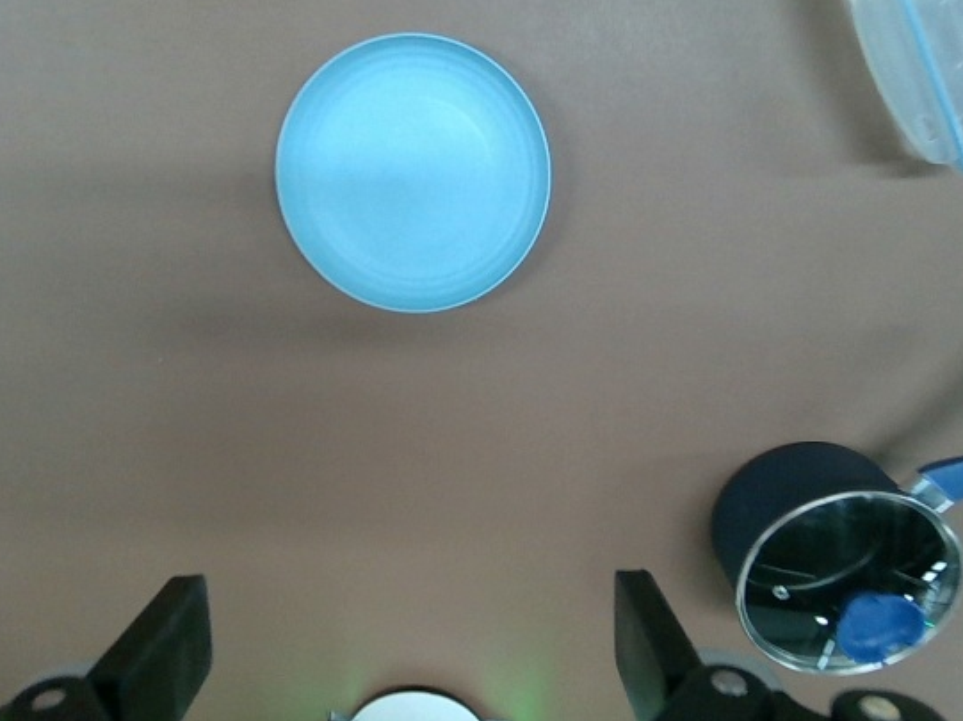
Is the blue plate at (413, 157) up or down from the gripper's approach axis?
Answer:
Up.
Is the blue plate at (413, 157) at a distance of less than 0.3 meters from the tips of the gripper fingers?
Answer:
No.
